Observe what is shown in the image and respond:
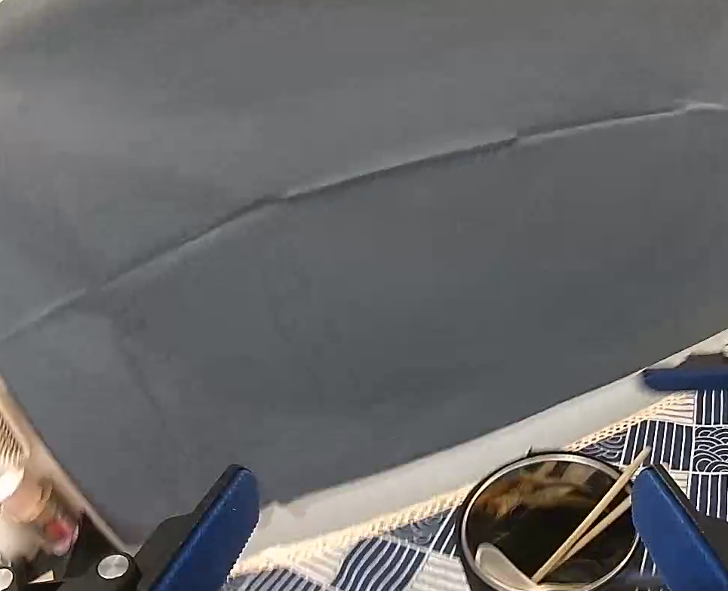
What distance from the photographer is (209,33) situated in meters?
0.32

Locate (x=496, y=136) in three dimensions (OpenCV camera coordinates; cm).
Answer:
(11.0, -14.1, 37.7)

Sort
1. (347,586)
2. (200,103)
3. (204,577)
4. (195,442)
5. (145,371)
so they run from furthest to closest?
1. (195,442)
2. (145,371)
3. (347,586)
4. (200,103)
5. (204,577)

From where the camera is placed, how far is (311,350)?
427 millimetres

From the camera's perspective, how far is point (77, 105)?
322mm

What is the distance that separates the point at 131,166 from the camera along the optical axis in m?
0.35

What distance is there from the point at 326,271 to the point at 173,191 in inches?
5.91

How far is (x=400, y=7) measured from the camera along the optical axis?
1.088 ft

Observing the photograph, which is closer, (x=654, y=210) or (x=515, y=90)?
(x=515, y=90)

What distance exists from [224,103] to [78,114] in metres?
0.14

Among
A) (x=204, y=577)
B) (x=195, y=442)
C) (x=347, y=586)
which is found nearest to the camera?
(x=204, y=577)

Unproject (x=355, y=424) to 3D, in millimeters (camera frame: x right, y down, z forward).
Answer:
(-10, 131, 463)

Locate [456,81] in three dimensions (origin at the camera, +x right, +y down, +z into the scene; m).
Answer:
(0.071, -0.183, 0.358)

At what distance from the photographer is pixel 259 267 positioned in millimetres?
393

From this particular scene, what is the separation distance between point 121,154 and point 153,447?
0.29 metres

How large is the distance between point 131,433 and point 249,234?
25.0 cm

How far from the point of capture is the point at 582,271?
0.43m

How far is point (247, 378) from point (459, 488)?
242mm

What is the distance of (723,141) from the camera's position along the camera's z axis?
0.40m

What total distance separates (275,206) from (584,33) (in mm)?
321

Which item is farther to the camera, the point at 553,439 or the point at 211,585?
the point at 553,439

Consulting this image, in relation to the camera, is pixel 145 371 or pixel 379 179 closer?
pixel 379 179

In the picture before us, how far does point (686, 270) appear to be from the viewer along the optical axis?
0.45 m
